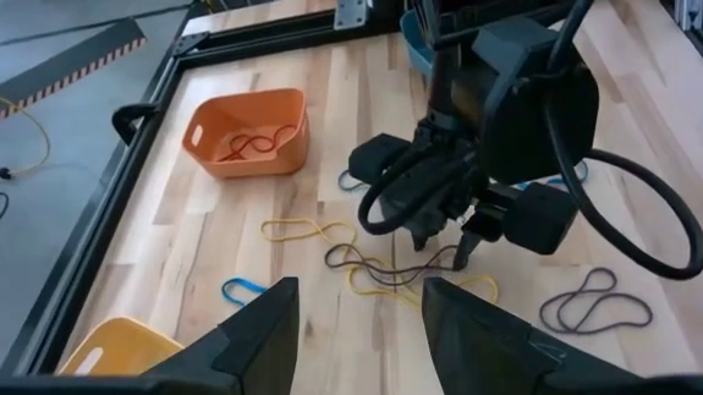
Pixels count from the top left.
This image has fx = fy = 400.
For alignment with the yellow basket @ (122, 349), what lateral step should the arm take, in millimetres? About 209 millimetres to the left.
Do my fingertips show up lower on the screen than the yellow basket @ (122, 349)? No.
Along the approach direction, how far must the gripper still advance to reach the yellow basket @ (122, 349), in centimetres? About 22.1 centimetres.
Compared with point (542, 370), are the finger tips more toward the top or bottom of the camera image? The finger tips are closer to the top edge than point (542, 370).
